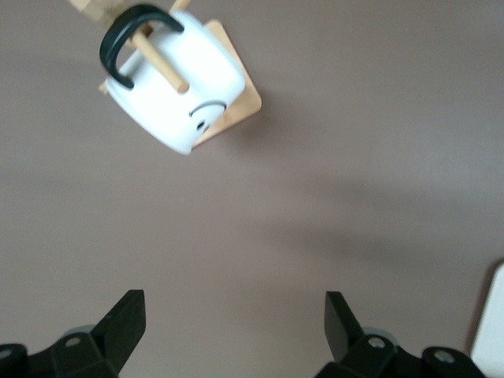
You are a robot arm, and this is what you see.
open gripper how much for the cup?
105 mm
